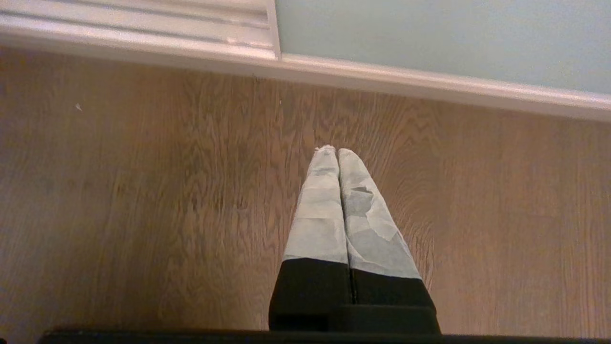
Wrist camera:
Input: Camera distance of the surface at (47, 77) (cm)?
Output: 60.5 cm
Input: Camera distance of the surface at (241, 150) (cm)?
Output: 60.2 cm
Input: Camera distance of the surface at (450, 177) (cm)?
Output: 61.1 cm
